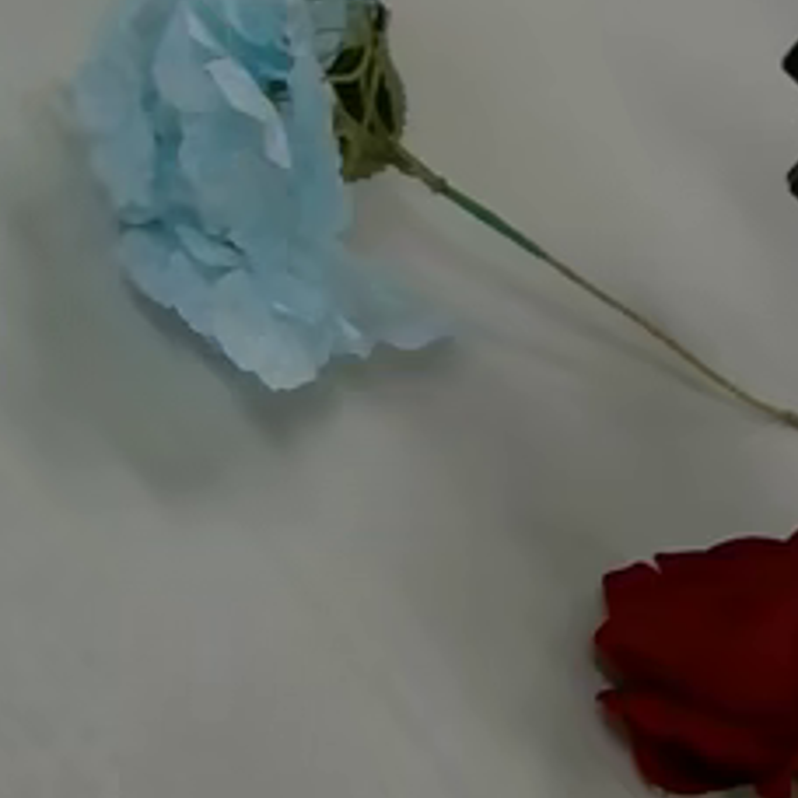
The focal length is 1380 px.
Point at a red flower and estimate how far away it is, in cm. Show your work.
Position in the image: (722, 666)
Edges: (730, 543), (786, 796)
Size in the image = sqrt((786 - 730)^2 + (796 - 543)^2) = 259 px
Real size: about 7.0 cm
Depth = focal length * real size / size in the image = 1380 * 7.0 / 259 = 37.3 cm
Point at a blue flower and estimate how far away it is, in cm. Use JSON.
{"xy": [208, 117], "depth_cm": 36.3}
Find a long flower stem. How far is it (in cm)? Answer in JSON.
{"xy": [407, 162], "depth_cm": 46.4}
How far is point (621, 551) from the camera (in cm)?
43.1
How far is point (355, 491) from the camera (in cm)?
40.2
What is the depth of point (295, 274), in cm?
37.2
